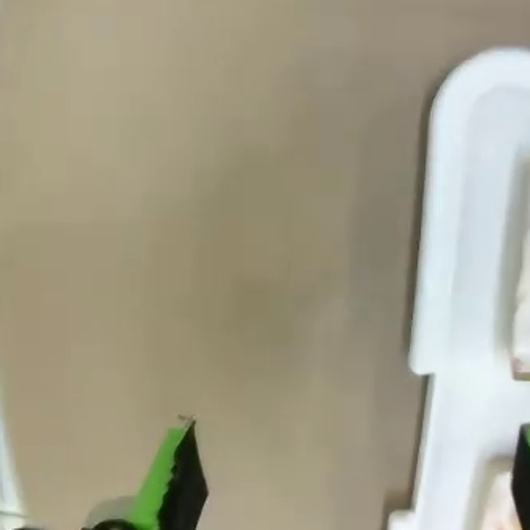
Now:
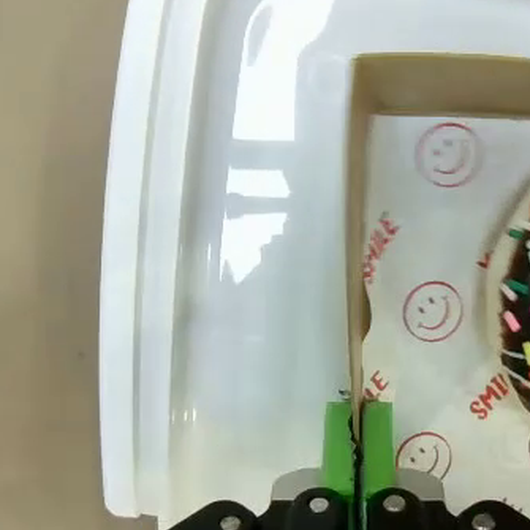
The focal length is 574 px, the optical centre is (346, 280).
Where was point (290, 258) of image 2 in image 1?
[486, 237]
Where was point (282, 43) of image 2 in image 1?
[487, 135]
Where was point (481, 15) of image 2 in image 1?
out of view
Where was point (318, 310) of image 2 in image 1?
[497, 262]
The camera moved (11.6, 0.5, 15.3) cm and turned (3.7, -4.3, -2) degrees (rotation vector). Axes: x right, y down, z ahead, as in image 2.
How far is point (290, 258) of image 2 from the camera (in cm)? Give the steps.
Match in image 1: (486, 237)
Lens distortion: small
Without the rotation = (486, 237) rotated by (-3.7, 4.3, 2) degrees = (533, 279)
Disparity in x = 533 - 290 = 243 px
Pixels from centre = 533 - 346 = 187 px
Depth = (focal length * move right - pixels from centre * move ahead) / disparity = (574 * 11.6 - 187 * 15.3) / 243 = (6658.4 - 2861.1) / 243 = 3797.3 / 243 = 15.6 cm
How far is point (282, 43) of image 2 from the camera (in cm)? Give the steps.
Match in image 1: (487, 135)
Lens distortion: too large to triangulate
Depth ~ 13.7 cm
